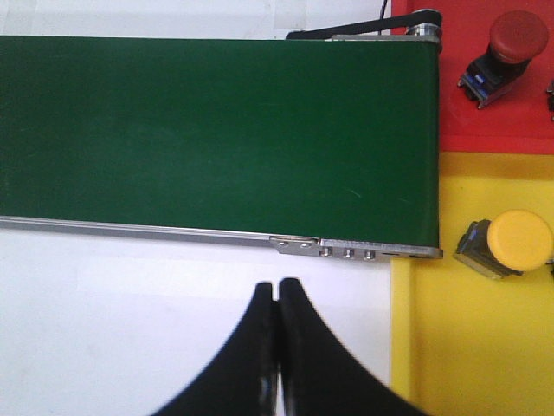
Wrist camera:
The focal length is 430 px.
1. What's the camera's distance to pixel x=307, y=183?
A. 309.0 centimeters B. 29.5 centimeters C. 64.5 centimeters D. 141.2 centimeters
B.
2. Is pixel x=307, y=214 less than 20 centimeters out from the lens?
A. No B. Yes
A.
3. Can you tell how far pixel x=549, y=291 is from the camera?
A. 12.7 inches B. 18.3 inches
A.
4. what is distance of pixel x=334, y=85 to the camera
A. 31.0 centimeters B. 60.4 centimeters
A.
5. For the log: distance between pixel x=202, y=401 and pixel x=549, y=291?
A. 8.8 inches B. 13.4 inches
B.
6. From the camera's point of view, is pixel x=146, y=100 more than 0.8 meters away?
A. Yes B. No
B.
